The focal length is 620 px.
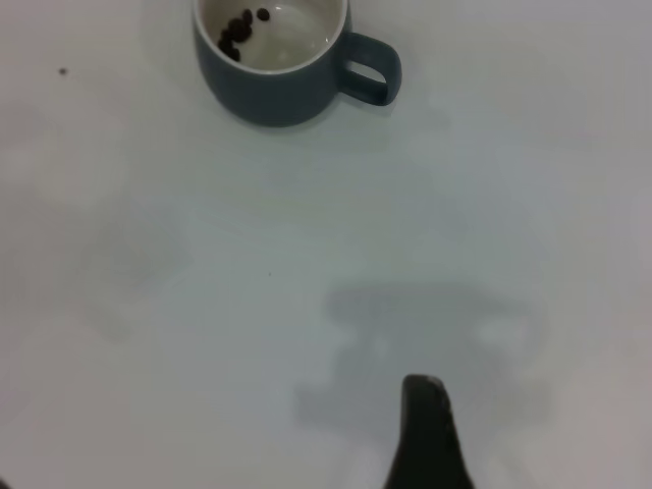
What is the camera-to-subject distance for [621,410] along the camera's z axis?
0.400 metres

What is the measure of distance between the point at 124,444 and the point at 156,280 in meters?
0.102

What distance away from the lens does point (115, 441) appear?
385 mm

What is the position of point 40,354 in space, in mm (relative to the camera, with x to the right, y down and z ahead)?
(-174, 65, 388)

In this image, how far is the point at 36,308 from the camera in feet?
1.280

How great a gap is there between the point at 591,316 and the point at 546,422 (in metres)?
0.074

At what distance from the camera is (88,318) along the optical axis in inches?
15.39

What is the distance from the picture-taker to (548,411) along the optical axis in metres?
0.398

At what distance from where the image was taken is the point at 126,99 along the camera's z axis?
40.6 centimetres

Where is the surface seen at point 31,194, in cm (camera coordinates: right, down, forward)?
(-18.4, -3.5, 39.7)

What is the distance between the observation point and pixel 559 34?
16.68 inches

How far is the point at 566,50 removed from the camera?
42.3cm

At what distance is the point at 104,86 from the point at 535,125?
0.934 ft

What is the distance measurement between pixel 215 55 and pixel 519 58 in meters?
0.213

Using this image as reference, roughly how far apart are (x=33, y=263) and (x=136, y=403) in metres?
0.110

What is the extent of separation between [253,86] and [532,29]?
209mm

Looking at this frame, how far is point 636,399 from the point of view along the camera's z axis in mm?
401

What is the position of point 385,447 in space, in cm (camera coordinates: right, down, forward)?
(4.1, 12.5, 39.2)
